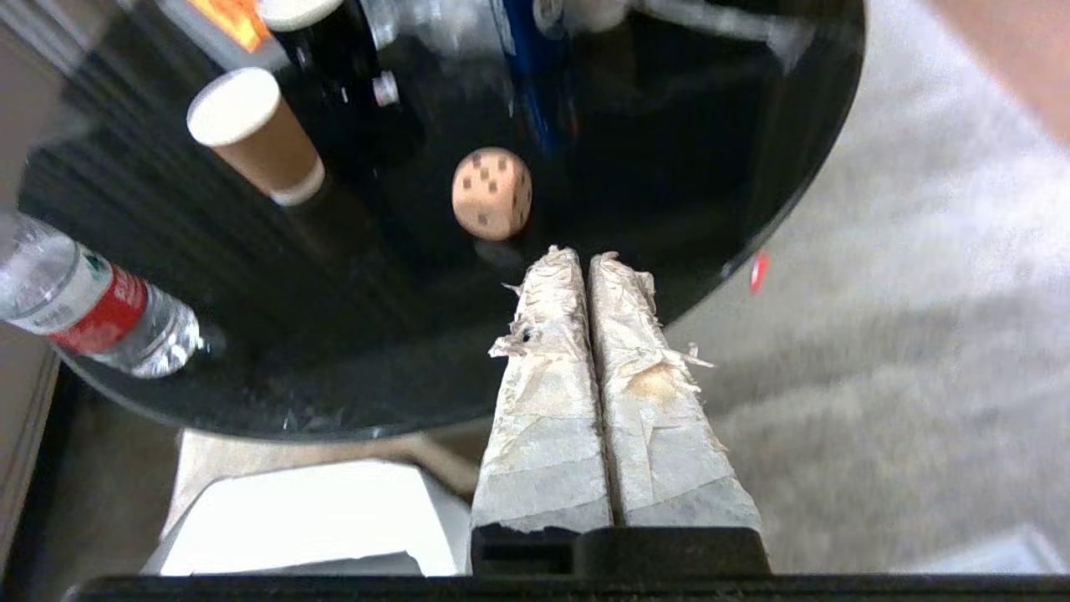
Question: If we keep only the pixel columns to the left of the die at (x=491, y=176)'s center, is the brown paper cup's center kept?
Answer: Yes.

Question: Which of the brown paper cup or the die at (x=491, y=176) does not have the other one to its right, from the camera's view?
Answer: The die.

